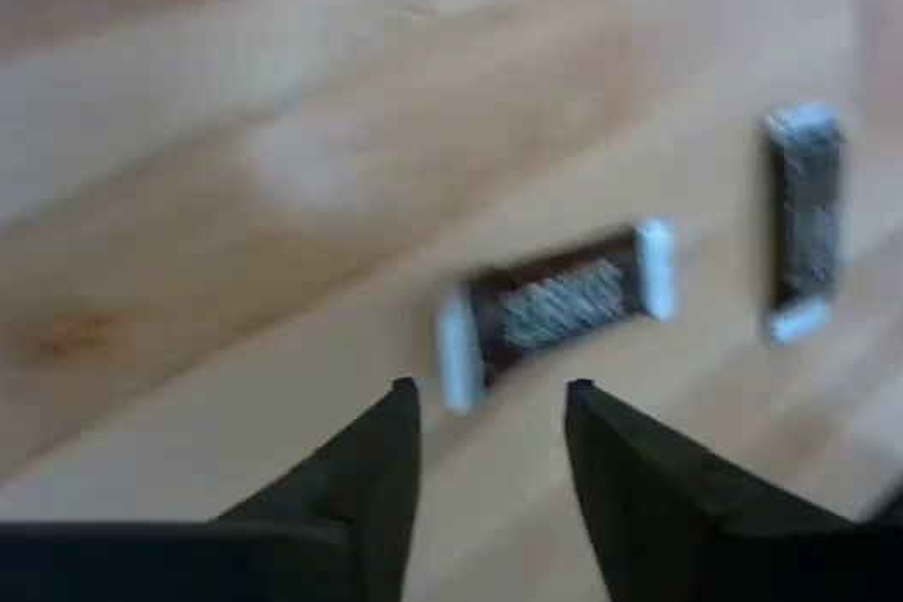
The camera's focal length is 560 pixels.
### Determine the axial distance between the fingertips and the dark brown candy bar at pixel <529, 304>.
Approximately 4.4 cm.

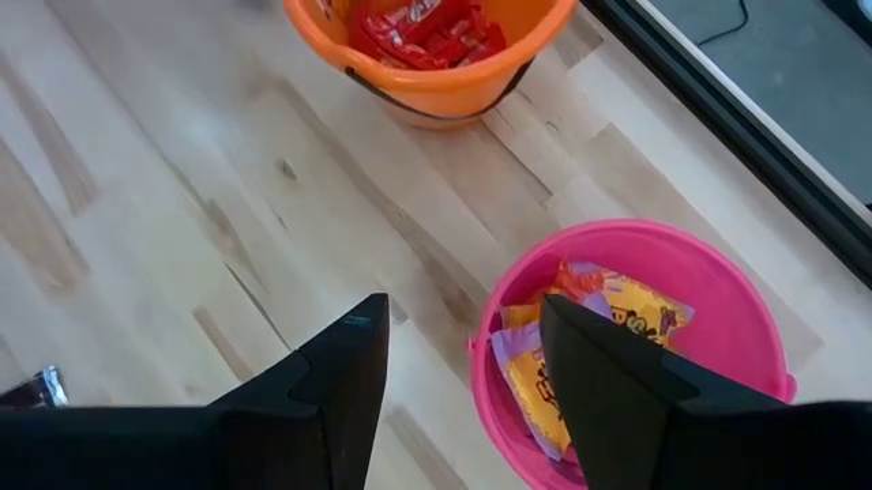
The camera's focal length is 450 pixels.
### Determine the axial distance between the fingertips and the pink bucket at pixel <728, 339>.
Approximately 10.7 cm.

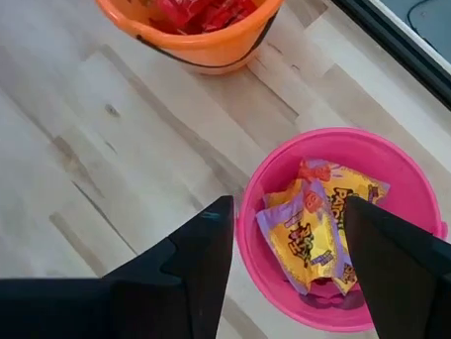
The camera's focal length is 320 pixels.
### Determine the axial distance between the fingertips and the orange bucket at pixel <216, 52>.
Approximately 16.3 cm.

